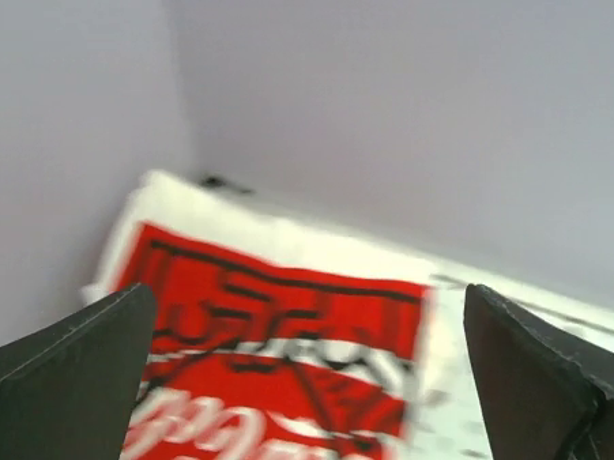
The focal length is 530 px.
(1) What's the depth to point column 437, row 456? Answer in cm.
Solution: 44.0
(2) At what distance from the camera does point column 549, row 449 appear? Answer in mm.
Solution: 91
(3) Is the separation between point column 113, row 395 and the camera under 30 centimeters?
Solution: Yes
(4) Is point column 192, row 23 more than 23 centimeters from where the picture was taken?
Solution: Yes
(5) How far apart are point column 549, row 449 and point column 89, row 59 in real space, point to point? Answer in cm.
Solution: 36.1
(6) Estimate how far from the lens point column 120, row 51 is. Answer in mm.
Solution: 388
